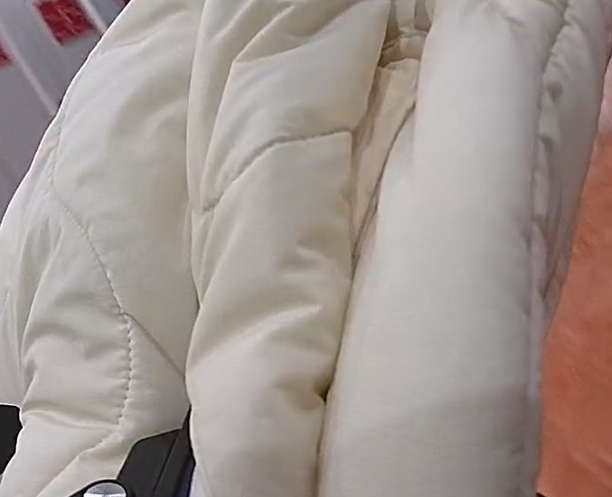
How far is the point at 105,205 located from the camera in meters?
0.126

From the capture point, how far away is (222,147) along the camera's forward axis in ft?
0.363

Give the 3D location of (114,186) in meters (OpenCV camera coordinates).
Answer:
(-0.046, -0.015, 0.128)

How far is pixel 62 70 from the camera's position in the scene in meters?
1.608

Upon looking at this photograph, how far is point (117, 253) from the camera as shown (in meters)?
0.120

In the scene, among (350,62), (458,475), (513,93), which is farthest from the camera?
(350,62)

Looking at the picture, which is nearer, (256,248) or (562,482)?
(256,248)

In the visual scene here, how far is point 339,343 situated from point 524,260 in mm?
32

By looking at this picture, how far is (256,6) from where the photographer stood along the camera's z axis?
4.77 inches

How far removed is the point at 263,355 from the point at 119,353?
4.2cm

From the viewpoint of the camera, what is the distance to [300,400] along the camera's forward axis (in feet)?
0.279

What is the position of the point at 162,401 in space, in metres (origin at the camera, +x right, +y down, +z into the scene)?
(-0.030, 0.032, 0.110)

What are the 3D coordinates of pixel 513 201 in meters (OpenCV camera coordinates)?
(0.032, -0.007, 0.082)

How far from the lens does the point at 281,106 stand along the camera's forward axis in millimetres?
109

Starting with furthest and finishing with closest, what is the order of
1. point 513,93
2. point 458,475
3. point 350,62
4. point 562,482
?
point 562,482 > point 350,62 > point 513,93 > point 458,475

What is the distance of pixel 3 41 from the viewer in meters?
1.454

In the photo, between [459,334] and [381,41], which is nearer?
[459,334]

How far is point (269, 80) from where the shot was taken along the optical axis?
0.113m

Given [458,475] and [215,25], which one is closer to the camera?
[458,475]

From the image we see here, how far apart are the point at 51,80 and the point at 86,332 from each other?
1723 mm

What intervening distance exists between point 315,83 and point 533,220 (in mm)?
53

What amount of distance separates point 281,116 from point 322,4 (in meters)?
0.035
